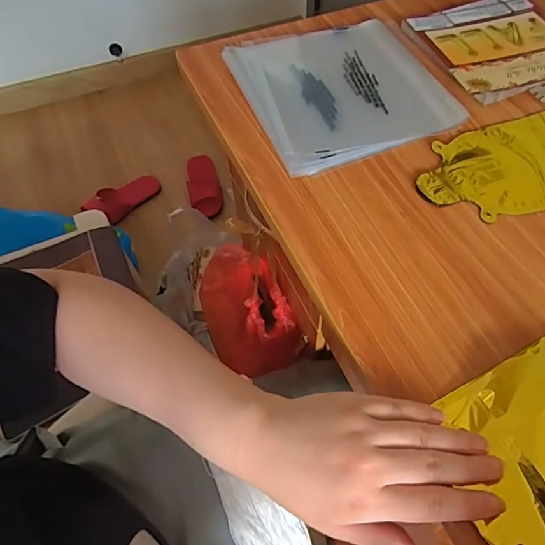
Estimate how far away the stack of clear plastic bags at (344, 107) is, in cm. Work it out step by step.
Opposite edges: (222, 54), (467, 118)
Real span ≈ 28.2 cm
Span in the image = sqrt((467 - 222)^2 + (118 - 54)^2) = 253 px
Focal length ≈ 430 px
Depth = focal length * real span / span in the image = 430 * 28.2 / 253 = 47.9 cm
